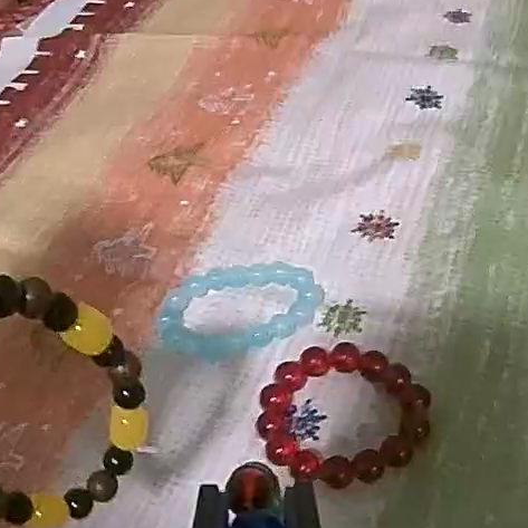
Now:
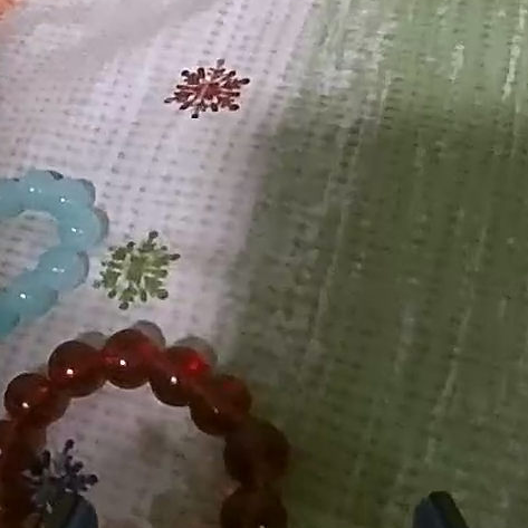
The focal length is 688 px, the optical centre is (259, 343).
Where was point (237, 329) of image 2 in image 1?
[400, 348]
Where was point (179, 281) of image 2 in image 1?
[367, 324]
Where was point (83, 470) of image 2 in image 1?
[317, 413]
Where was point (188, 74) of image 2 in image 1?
[363, 216]
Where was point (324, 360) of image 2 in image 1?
[444, 363]
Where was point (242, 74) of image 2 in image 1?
[394, 219]
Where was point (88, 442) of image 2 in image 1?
[320, 399]
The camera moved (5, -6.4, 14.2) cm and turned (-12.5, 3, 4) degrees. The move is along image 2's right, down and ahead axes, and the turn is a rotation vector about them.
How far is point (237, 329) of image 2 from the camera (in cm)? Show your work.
In image 1: (400, 348)
Lens distortion: small
Without the rotation = (400, 348) rotated by (12.5, -3, -4) degrees = (360, 188)
Disparity in y = 188 - 329 = -141 px
Pixels from centre = 188 - 343 = -155 px
Depth = (focal length * move down - pixels from centre * move ahead) / disparity = (688 * (-6.4) - (-155) * 14.2) / (-141) = (-4403.2 - (-2201)) / (-141) = -2202.2 / (-141) = 15.6 cm
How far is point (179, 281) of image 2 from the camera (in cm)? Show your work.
In image 1: (367, 324)
Lens distortion: small
Without the rotation = (367, 324) rotated by (12.5, -3, -4) degrees = (326, 165)
Disparity in x = 326 - 179 = 147 px
Pixels from centre = 326 - 259 = 67 px
Depth = (focal length * move right - pixels from centre * move ahead) / disparity = (688 * 5 - 67 * 14.2) / 147 = (3440 - 951.4) / 147 = 2488.6 / 147 = 16.9 cm
